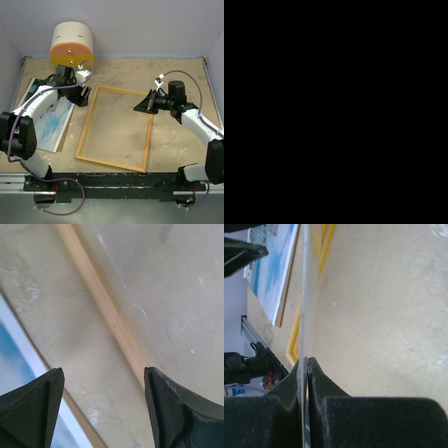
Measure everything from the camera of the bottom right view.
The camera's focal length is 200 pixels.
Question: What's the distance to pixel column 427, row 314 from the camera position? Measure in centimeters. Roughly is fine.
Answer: 24 cm

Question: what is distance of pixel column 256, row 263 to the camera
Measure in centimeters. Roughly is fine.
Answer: 60 cm

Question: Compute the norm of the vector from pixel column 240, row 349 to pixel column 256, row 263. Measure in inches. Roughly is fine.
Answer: 16 in

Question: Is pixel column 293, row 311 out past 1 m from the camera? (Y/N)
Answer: N

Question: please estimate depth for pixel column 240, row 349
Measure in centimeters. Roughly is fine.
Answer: 84 cm

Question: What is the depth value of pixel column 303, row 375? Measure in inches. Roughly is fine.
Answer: 4 in

